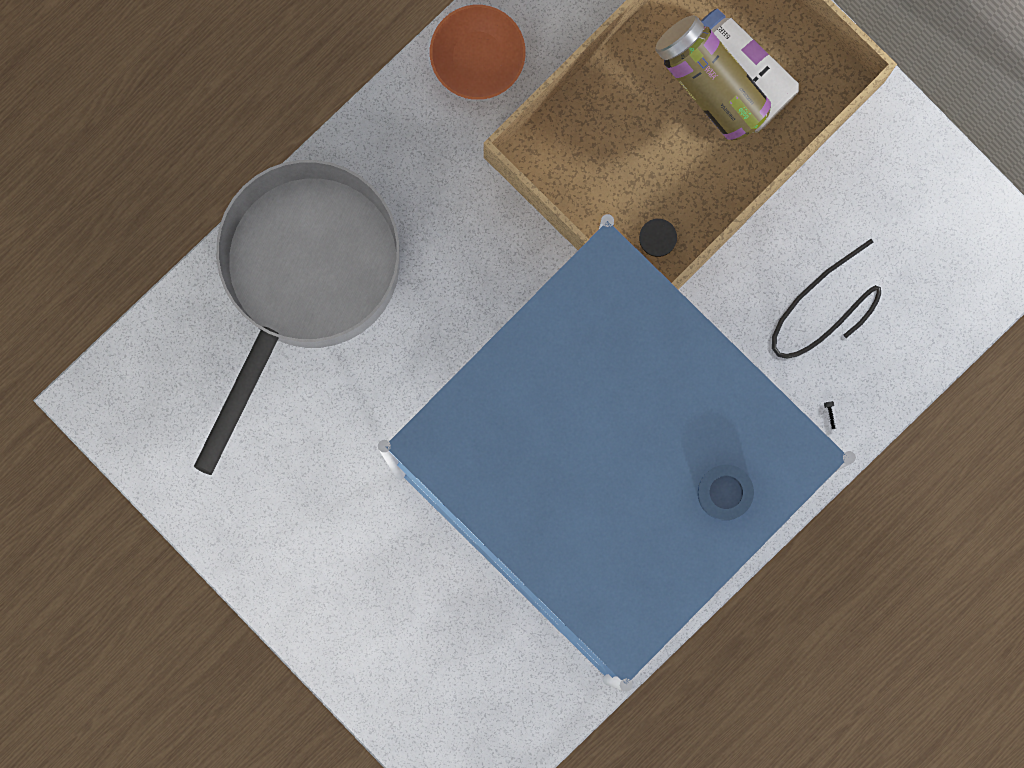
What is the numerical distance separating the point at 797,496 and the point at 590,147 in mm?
719

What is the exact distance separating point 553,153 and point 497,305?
0.598 ft

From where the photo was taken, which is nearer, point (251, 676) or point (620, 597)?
point (620, 597)

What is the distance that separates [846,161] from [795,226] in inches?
3.68

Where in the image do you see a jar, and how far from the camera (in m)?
[713,78], 3.884 m

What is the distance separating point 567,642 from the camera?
157.18 inches

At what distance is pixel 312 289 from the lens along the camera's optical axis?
401.6cm

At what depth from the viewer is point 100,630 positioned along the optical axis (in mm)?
4914

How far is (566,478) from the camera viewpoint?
11.301ft

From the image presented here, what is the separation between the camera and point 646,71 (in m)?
4.04

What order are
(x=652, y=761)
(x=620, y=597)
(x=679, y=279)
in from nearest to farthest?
1. (x=620, y=597)
2. (x=679, y=279)
3. (x=652, y=761)

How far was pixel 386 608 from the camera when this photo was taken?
13.105ft

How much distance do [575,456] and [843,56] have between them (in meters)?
0.80

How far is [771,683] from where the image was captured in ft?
16.12

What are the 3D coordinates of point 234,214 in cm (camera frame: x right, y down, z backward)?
(-30.6, -18.7, -396.0)

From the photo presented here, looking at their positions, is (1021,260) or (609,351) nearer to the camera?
(609,351)

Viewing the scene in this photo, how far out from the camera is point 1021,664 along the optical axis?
491.5 centimetres

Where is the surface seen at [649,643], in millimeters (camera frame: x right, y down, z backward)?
(132, 248, -3433)
